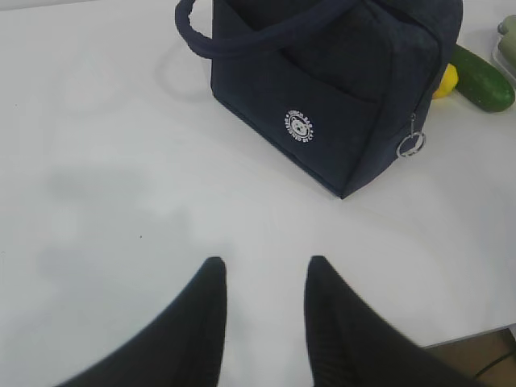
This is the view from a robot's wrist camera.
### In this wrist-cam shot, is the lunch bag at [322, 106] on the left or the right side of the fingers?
right

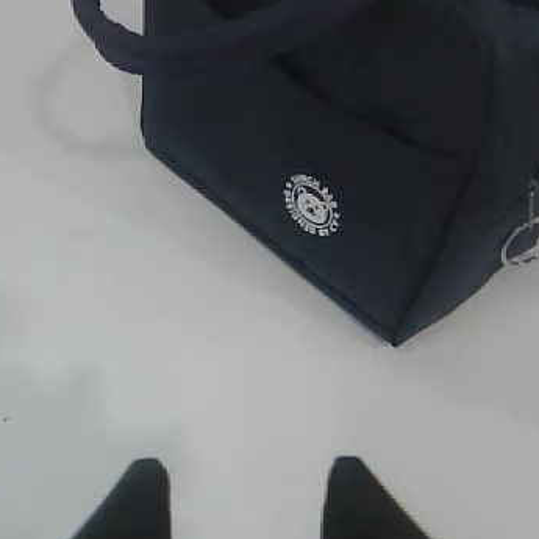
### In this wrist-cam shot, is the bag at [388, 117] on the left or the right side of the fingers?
right

